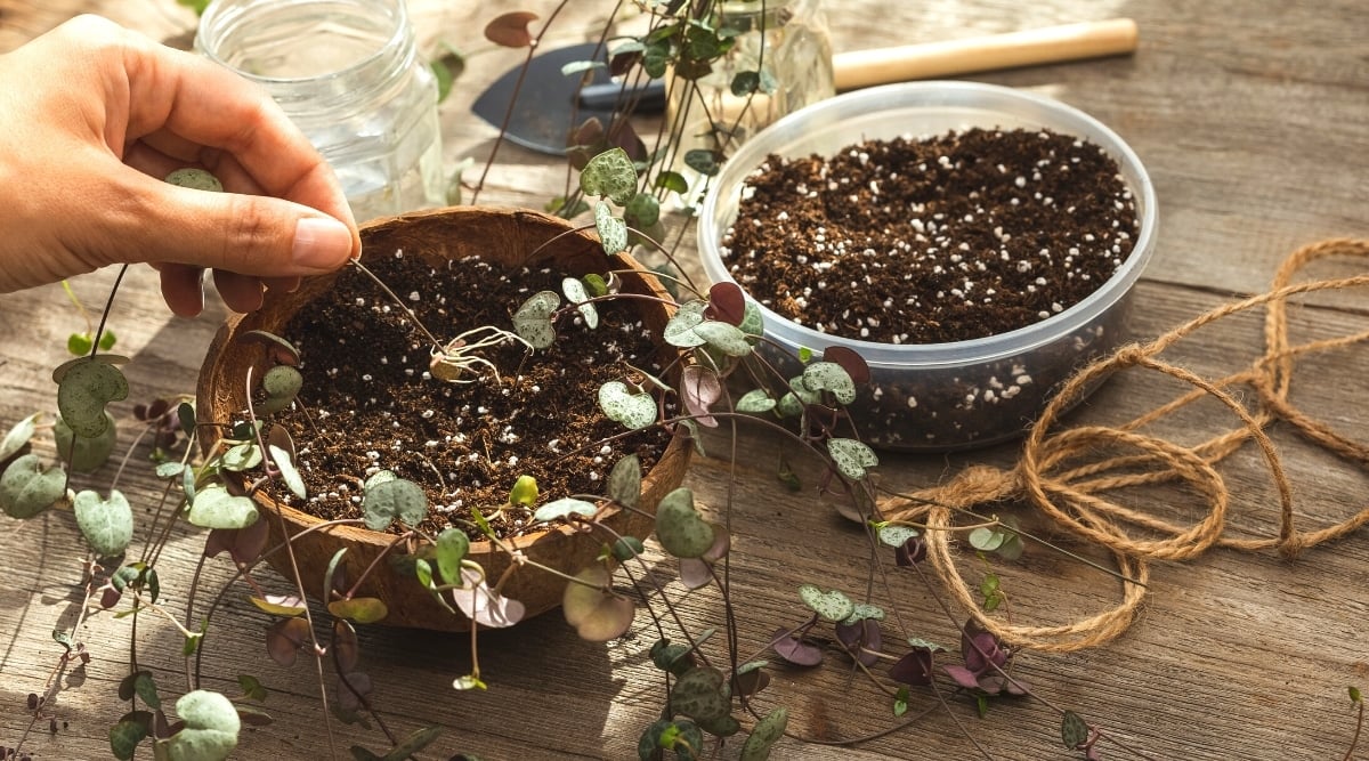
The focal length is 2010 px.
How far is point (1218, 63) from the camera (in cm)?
73.8
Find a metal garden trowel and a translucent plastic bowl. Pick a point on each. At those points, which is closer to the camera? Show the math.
Metal garden trowel: pixel (855, 69), depth ≈ 73.3 cm
Translucent plastic bowl: pixel (945, 370), depth ≈ 58.7 cm
Comparison: 58.7 < 73.3
Answer: translucent plastic bowl
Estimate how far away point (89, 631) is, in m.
0.569
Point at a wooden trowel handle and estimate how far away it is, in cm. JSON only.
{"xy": [986, 53], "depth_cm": 73.7}
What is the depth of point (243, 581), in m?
0.580
